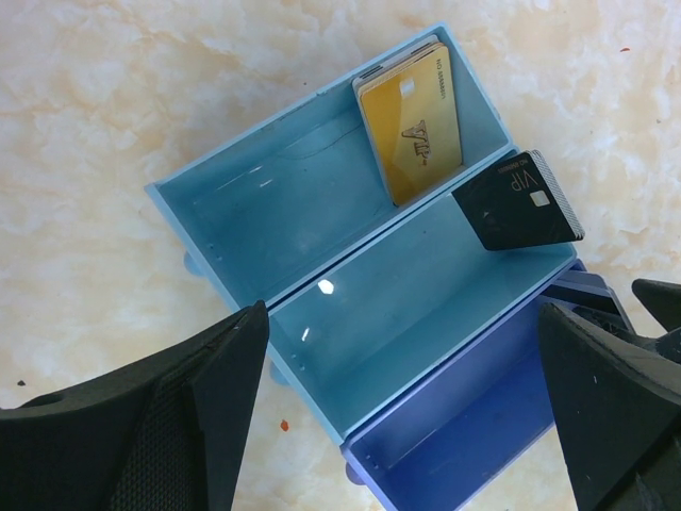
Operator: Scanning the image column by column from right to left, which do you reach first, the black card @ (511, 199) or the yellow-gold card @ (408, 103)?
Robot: The black card
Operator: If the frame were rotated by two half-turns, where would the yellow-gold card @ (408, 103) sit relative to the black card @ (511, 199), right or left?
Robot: Left
